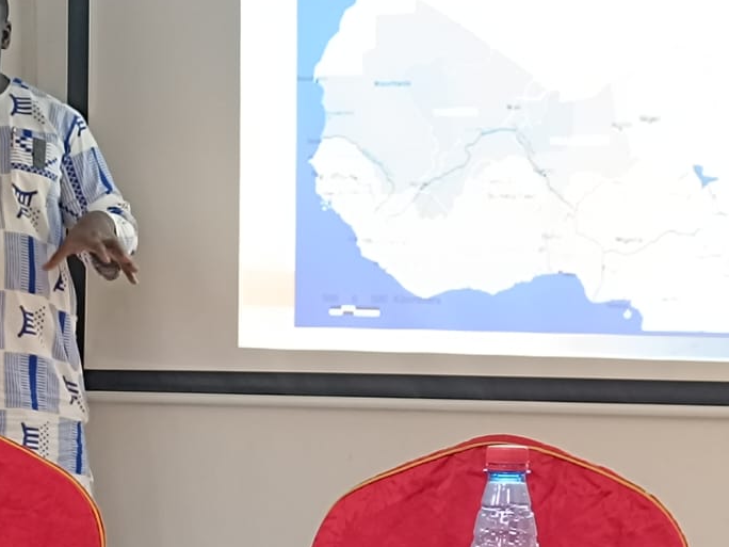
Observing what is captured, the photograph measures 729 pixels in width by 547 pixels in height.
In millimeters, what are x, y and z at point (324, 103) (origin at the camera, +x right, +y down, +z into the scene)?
(-94, -400, 3876)

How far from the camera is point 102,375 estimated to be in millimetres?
3992

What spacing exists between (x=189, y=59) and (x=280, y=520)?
1.13 metres

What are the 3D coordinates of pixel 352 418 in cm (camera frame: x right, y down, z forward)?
(-3, 34, 385)

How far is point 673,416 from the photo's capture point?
12.0ft

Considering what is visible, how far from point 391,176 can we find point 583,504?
6.89 ft

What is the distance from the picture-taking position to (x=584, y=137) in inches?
147

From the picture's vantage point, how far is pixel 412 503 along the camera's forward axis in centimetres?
185

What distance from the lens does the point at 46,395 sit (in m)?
3.56

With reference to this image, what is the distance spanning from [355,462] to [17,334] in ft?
2.78

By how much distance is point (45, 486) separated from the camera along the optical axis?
196 centimetres

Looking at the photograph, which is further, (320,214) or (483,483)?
(320,214)

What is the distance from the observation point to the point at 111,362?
3994 mm

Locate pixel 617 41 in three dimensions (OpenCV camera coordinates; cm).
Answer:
(57, -53, 371)

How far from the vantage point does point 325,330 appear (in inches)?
153

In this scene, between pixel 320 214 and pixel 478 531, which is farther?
pixel 320 214

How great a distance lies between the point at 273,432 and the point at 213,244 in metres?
0.47

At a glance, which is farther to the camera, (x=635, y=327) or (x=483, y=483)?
(x=635, y=327)

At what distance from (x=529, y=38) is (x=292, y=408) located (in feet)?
3.38

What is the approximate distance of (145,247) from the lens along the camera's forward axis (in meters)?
3.98

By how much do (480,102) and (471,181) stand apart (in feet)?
0.60
